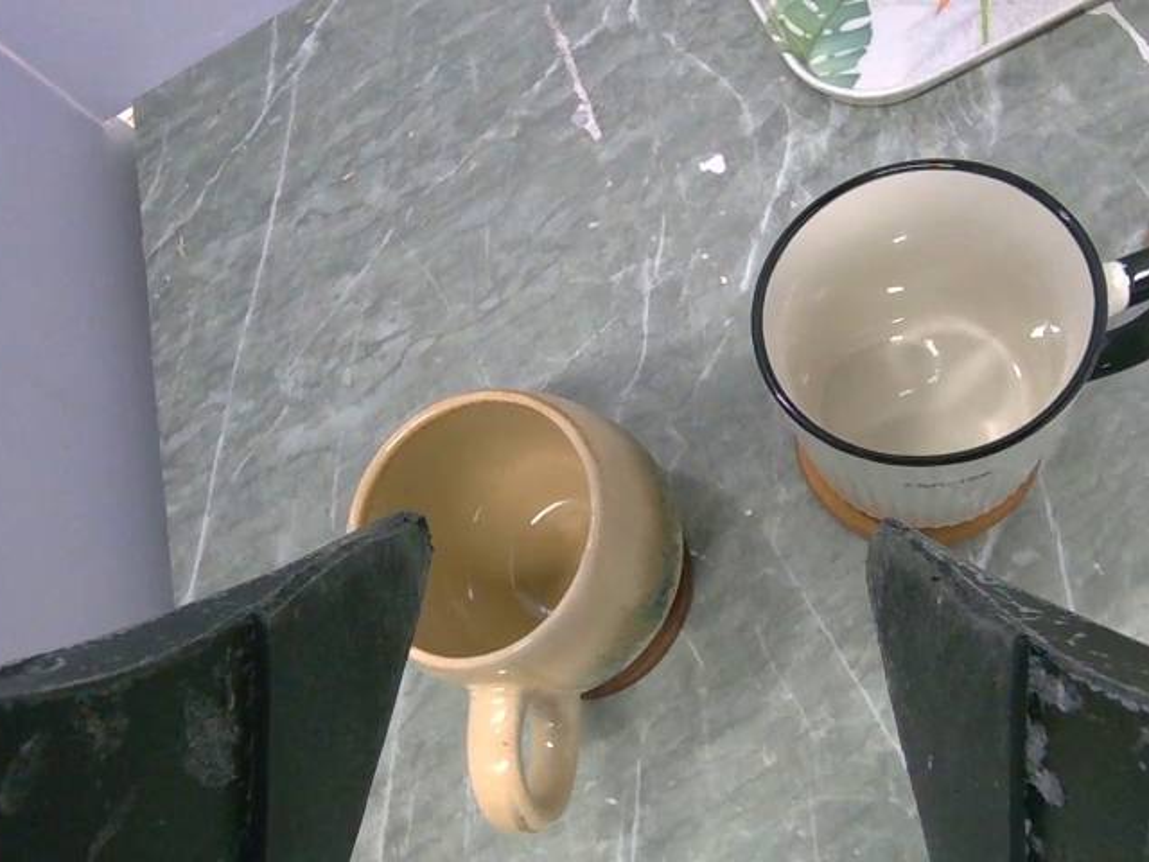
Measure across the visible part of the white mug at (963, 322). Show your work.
Physical size ~ 8.9 cm
Edge pixels: (831, 190), (1062, 421)
Apparent size = sqrt((1062 - 831)**2 + (421 - 190)**2) = 327 px
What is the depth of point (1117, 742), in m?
0.065
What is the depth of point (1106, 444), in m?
0.276
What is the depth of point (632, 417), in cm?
33.3
